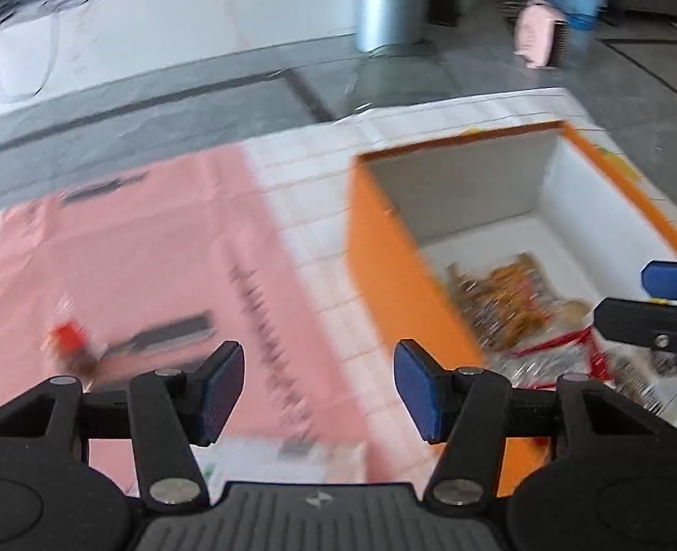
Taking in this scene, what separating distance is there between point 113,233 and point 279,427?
0.247 m

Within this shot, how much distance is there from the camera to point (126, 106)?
52.09 inches

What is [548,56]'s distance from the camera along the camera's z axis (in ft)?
5.034

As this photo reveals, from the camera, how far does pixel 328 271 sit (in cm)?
40.3

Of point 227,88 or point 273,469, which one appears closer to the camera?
point 273,469

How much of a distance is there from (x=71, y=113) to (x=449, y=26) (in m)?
1.521

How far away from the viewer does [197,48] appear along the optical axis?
1.477m

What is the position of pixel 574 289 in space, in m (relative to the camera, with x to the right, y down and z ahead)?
(0.215, 0.016, 0.401)

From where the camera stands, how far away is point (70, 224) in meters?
0.425

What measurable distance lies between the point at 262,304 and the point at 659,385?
1.001 ft

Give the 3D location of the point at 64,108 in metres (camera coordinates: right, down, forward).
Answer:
(-0.897, -0.535, 1.325)

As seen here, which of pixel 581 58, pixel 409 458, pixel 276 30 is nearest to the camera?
pixel 409 458

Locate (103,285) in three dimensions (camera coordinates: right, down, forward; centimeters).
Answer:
(-20.3, 1.1, 38.1)

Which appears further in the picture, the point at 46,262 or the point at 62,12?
the point at 62,12

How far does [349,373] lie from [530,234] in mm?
231

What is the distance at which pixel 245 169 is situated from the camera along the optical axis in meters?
0.483

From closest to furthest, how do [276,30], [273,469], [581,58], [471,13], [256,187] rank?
[273,469] < [256,187] < [276,30] < [581,58] < [471,13]

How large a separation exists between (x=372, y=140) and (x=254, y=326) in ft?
0.884

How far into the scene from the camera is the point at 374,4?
1.448 m

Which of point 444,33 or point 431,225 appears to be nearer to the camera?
point 431,225

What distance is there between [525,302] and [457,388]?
282mm

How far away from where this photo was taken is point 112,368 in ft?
1.091

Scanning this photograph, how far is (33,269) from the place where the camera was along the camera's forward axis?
0.386 m
